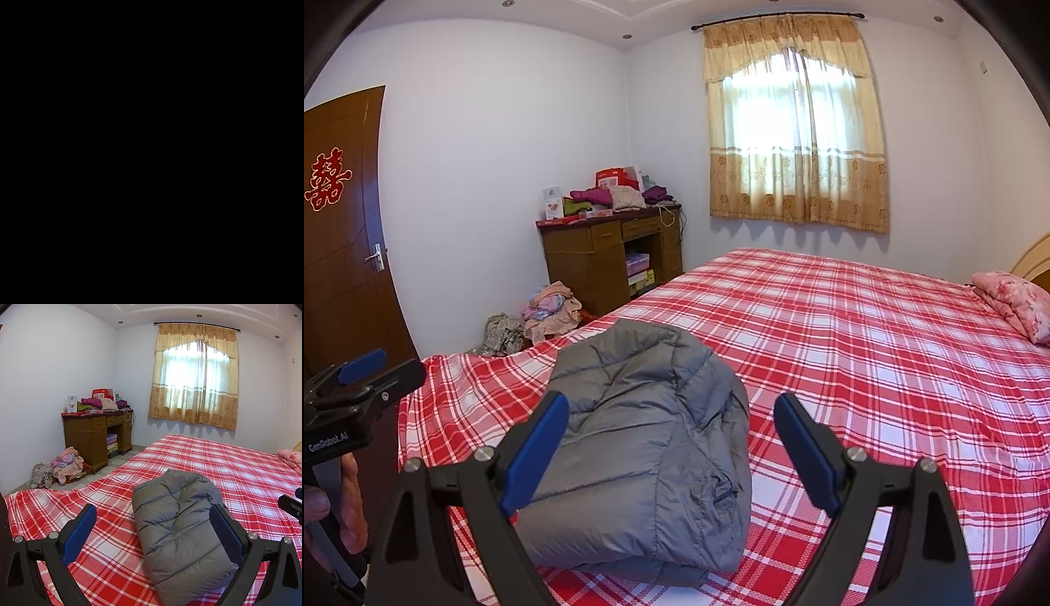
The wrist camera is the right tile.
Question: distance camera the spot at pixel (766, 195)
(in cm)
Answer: Close to 206.5 cm.

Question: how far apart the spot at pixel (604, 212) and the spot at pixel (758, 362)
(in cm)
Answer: Best guess: 167.1 cm.

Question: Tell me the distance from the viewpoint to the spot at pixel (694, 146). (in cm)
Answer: 226.3 cm from the camera.

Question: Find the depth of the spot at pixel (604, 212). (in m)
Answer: The camera is 1.866 m from the spot at pixel (604, 212).

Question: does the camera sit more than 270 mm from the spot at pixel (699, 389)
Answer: yes

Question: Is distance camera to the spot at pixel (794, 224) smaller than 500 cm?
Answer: yes

